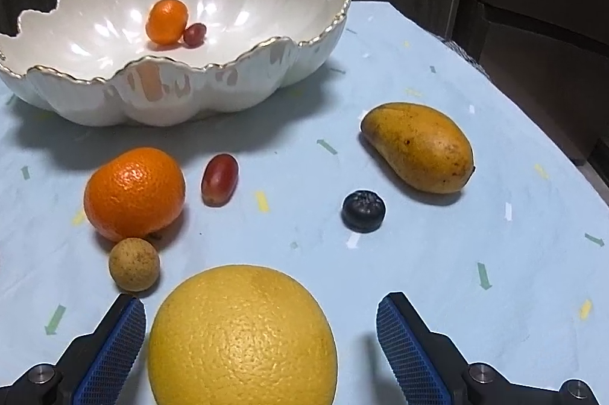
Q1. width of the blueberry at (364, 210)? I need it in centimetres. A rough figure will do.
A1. About 2 cm.

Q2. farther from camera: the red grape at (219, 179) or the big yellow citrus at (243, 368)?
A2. The red grape.

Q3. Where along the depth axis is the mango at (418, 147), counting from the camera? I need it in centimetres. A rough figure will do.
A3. About 17 cm.

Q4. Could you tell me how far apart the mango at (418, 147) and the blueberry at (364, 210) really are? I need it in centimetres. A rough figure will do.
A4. About 4 cm.

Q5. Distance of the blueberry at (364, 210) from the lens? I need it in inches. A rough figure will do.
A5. About 7 in.

